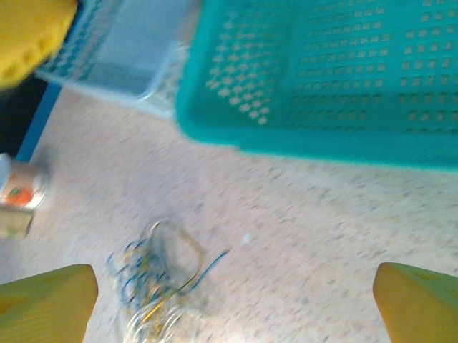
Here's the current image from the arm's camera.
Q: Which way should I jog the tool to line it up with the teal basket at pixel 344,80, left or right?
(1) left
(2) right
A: (2) right
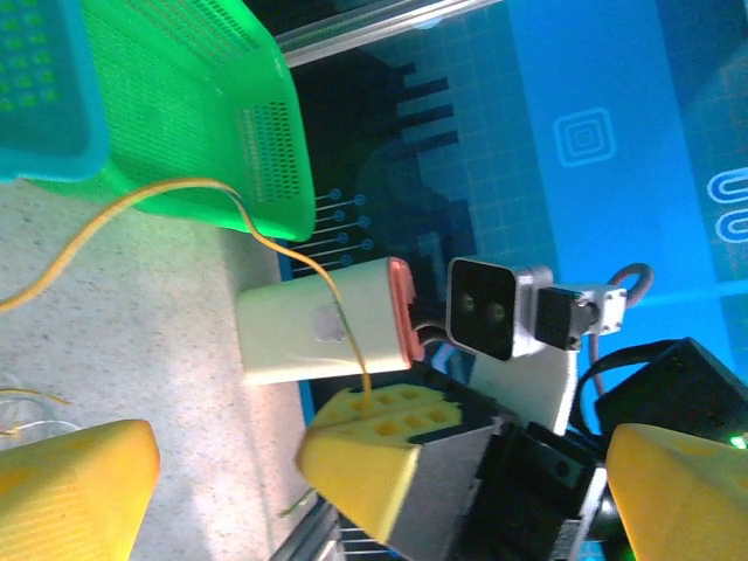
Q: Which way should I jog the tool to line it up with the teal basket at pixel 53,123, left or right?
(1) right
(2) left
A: (2) left
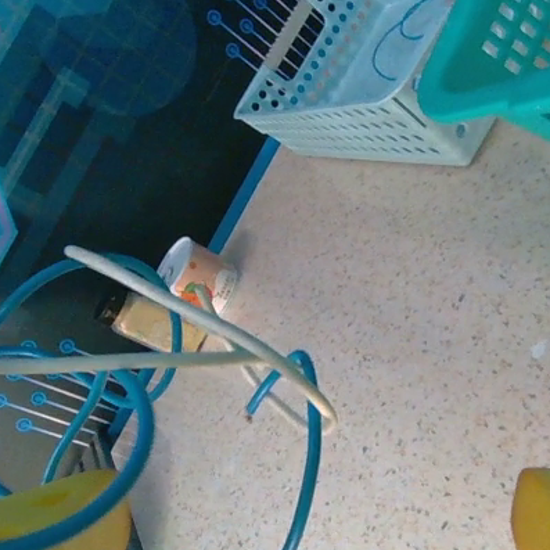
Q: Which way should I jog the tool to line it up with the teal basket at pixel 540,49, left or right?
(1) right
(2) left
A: (1) right
